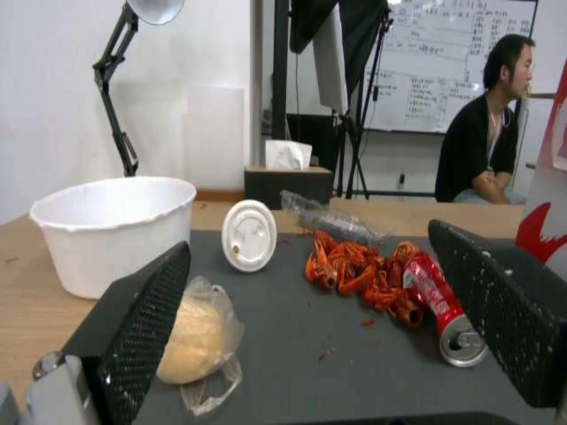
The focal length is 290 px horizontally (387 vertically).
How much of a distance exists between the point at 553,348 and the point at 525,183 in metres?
3.538

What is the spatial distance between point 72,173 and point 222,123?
0.457 m

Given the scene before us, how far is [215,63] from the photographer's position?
2.553 ft

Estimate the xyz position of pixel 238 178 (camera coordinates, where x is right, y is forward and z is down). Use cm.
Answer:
(-12.5, 81.1, -8.0)

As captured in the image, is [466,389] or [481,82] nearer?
[466,389]

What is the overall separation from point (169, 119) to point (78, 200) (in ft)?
1.194

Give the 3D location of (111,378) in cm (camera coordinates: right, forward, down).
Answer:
(-4.1, 6.7, 2.9)

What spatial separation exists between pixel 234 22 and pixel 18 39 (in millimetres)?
560

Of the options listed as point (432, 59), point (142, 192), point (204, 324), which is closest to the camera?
point (204, 324)

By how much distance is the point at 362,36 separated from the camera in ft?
4.368

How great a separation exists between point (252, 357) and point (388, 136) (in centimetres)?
281.2

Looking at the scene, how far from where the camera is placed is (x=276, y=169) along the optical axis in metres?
0.772

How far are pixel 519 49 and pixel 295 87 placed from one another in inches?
64.96

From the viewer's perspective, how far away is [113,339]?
0.230ft

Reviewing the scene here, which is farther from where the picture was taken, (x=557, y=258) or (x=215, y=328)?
(x=557, y=258)

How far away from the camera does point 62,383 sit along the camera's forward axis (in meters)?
0.058

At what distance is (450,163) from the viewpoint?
1841mm

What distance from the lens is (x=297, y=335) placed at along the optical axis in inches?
14.12

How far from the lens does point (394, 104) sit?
2.541 meters

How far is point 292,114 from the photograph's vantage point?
2745 mm

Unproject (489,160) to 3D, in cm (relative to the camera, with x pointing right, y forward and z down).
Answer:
(133.3, 182.7, -27.2)

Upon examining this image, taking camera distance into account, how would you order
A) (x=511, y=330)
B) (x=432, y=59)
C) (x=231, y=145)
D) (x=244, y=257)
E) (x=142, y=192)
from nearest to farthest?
(x=511, y=330), (x=244, y=257), (x=142, y=192), (x=231, y=145), (x=432, y=59)

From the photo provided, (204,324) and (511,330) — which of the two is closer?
(511,330)
